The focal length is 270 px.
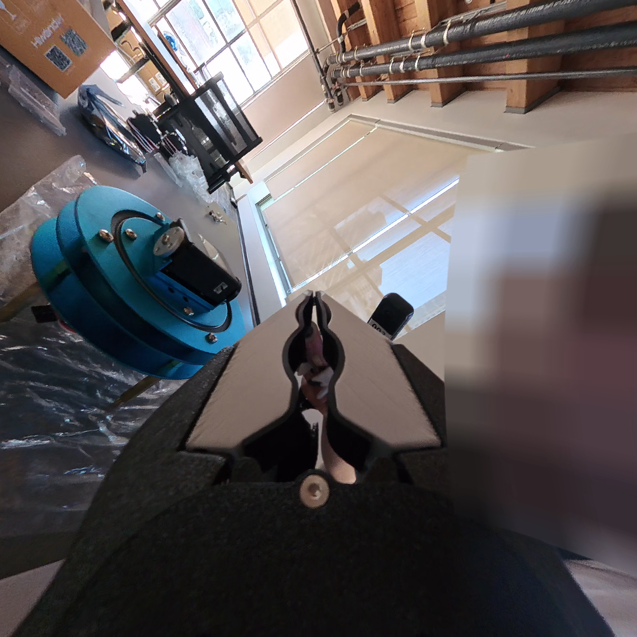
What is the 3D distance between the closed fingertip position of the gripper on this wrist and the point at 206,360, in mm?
75

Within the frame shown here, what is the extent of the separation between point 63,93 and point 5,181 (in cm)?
20.9

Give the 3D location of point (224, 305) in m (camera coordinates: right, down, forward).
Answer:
(-0.070, -0.010, 0.199)

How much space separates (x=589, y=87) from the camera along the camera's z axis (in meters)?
2.18

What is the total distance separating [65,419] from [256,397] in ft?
0.43

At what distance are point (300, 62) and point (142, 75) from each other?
2681mm

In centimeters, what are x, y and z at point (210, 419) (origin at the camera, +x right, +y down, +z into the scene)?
(-2.8, 2.6, 6.9)

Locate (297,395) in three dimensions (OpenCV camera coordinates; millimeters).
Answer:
(-6, 22, 77)

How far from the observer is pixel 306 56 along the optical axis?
4876 mm

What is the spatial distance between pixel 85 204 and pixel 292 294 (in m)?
2.67

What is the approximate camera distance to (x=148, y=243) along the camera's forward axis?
156mm

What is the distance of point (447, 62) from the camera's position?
2576mm

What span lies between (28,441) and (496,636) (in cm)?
17.7

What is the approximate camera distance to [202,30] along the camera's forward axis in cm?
437.9

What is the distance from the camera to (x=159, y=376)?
0.479 ft

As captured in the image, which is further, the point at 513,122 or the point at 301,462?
the point at 513,122

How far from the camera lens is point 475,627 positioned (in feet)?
0.12

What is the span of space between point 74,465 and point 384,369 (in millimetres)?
157

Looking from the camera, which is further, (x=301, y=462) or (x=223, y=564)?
(x=301, y=462)

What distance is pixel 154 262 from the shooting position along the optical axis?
148mm

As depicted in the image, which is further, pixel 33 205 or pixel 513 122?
pixel 513 122

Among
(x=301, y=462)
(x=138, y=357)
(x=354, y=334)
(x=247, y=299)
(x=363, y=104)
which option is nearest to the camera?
(x=354, y=334)

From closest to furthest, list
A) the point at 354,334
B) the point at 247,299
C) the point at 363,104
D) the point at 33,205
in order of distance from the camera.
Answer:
1. the point at 354,334
2. the point at 33,205
3. the point at 247,299
4. the point at 363,104

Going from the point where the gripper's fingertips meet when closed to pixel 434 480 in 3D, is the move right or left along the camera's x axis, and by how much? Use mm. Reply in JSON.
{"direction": "right", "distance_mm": 25}

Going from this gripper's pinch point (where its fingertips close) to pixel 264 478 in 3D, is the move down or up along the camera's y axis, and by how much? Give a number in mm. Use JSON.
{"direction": "down", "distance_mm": 48}

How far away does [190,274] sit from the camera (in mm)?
153

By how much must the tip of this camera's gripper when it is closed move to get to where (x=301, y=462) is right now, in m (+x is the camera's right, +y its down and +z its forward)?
(-0.017, 0.162, 0.122)
